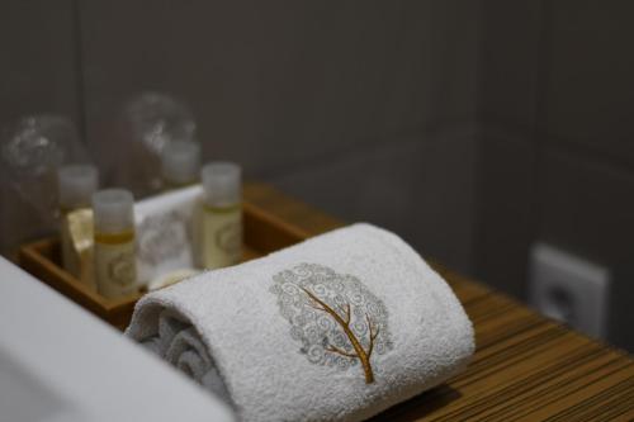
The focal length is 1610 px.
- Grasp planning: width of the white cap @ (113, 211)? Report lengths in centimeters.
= 2.7
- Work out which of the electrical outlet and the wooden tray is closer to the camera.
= wooden tray
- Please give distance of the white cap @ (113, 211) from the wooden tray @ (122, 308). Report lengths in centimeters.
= 6.7
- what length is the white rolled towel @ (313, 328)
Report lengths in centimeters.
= 19.9
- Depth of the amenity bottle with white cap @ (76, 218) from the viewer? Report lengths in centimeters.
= 108.6
